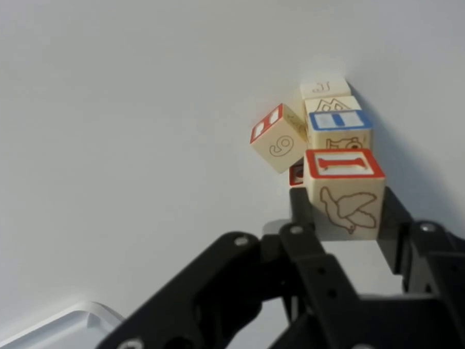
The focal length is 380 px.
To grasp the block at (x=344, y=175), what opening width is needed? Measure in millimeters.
31

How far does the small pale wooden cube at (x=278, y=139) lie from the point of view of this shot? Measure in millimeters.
243

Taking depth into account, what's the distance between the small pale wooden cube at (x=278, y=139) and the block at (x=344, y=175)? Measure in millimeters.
95

